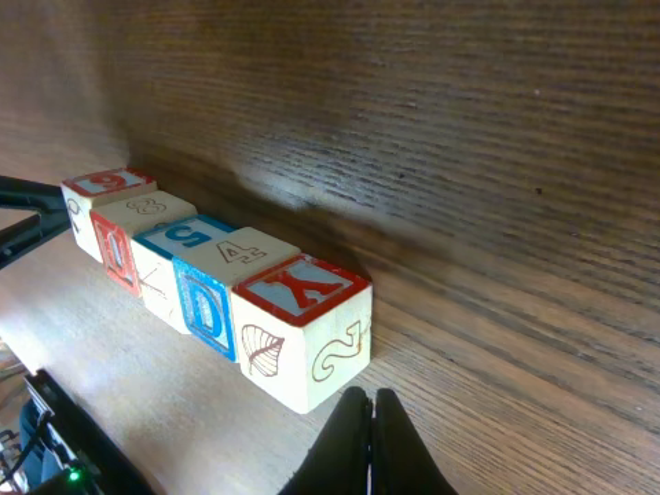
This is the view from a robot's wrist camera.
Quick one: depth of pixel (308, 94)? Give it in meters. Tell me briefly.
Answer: Relative to the camera, pixel (308, 94) sits at a depth of 0.125 meters.
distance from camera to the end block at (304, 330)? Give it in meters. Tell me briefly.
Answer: The distance between the lens and the end block at (304, 330) is 0.111 meters.
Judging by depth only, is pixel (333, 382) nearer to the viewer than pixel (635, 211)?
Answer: no
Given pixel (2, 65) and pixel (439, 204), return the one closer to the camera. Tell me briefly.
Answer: The nearer to the camera, of pixel (2, 65) and pixel (439, 204), is pixel (439, 204).
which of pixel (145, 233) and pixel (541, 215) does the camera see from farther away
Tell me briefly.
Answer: Between pixel (145, 233) and pixel (541, 215), the greater distance from the camera belongs to pixel (145, 233).
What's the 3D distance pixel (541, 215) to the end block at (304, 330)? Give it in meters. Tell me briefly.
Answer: The distance of pixel (541, 215) from the end block at (304, 330) is about 0.061 meters.
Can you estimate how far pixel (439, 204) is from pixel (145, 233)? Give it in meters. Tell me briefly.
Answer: Straight-line distance, pixel (145, 233) to pixel (439, 204): 0.110 meters.
